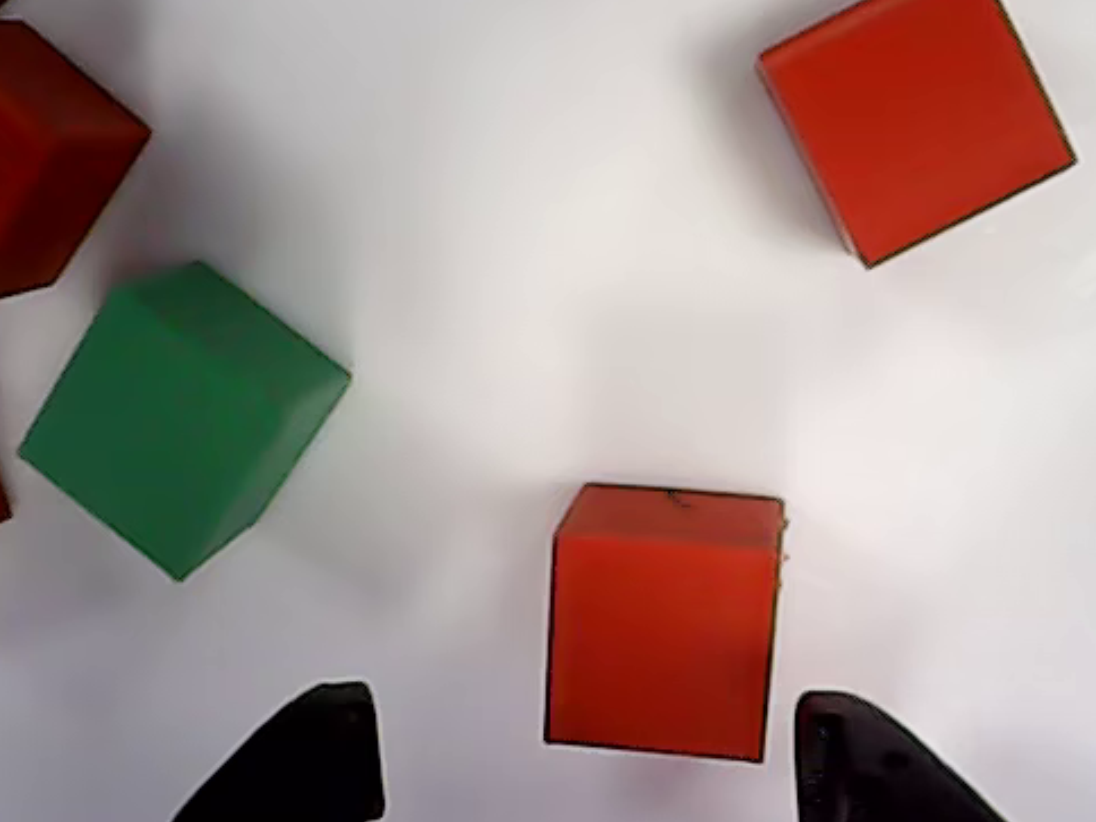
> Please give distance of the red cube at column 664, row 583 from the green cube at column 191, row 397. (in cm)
My estimate is 4.8 cm.
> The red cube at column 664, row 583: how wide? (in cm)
2.0 cm, roughly.
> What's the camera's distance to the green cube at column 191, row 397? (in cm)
The green cube at column 191, row 397 sits about 11.0 cm away.
